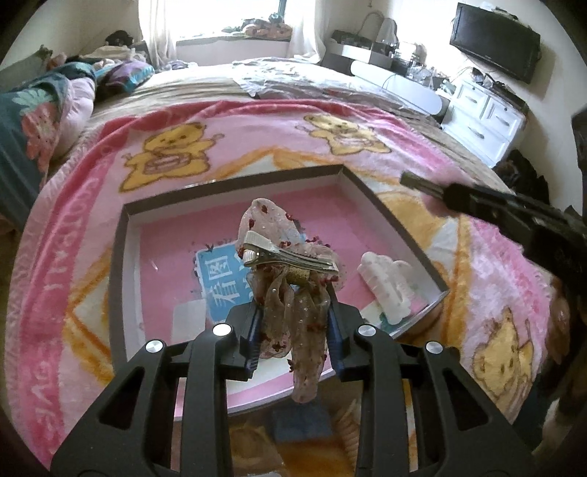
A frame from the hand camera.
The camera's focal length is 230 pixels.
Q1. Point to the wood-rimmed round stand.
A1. No wood-rimmed round stand visible

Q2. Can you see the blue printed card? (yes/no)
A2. Yes

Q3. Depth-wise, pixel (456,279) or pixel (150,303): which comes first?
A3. pixel (150,303)

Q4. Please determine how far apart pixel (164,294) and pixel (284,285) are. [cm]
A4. 15.4

